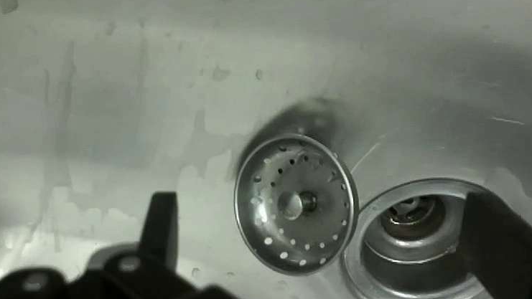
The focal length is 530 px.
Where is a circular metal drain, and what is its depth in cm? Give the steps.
Position in the image: (296, 201)
Endpoints: (250, 153), (337, 254)
Apparent span = sqrt((337 - 250)**2 + (254 - 153)**2) = 133 px
Physical span ~ 7.9 cm
Depth = focal length * physical span / apparent span = 530 * 7.9 / 133 = 31.5 cm
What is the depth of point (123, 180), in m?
0.343
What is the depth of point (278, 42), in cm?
29.4
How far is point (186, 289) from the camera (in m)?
0.100
